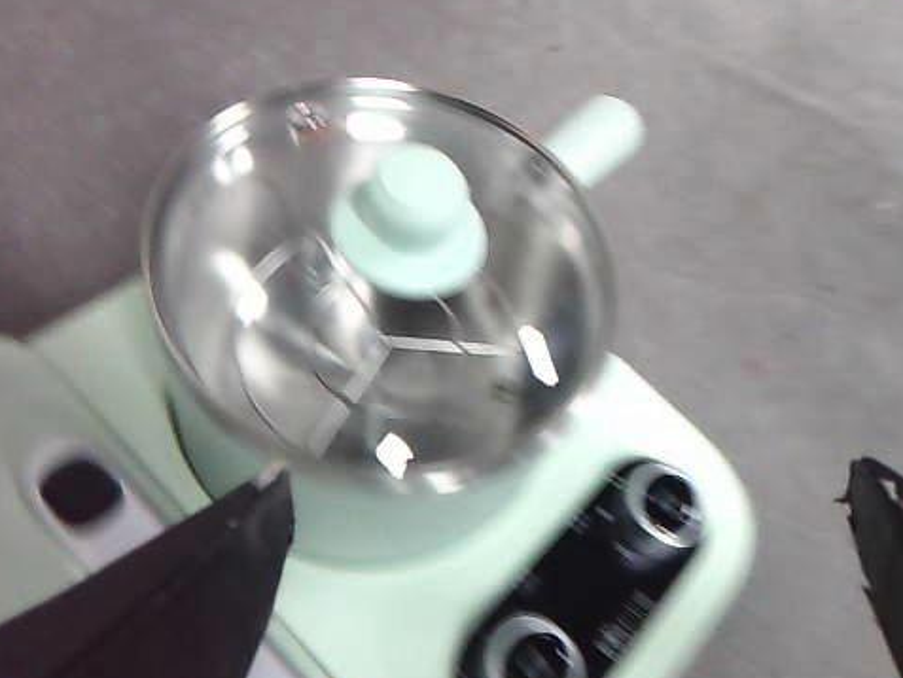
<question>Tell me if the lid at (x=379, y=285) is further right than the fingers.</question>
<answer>no</answer>
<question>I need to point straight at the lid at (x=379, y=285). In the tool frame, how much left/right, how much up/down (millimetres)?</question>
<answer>left: 62 millimetres, then down: 24 millimetres</answer>
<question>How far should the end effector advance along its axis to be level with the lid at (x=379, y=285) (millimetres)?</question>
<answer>147 millimetres</answer>
